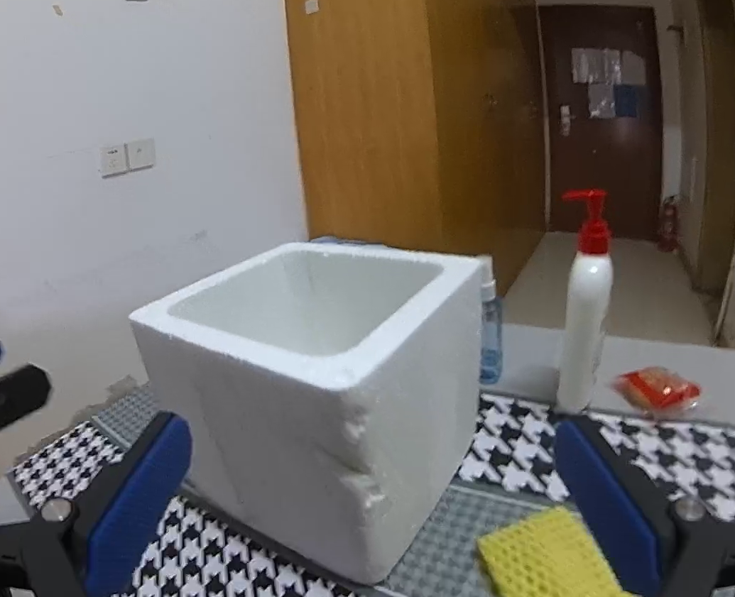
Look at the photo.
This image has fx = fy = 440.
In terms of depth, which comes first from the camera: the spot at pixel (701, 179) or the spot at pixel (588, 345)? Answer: The spot at pixel (588, 345).
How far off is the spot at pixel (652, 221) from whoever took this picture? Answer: Roughly 312.1 cm.
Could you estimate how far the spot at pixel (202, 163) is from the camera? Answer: Roughly 127.6 cm.
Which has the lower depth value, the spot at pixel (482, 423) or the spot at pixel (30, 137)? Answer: The spot at pixel (482, 423).
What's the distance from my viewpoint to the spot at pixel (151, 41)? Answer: Roughly 101.0 cm.
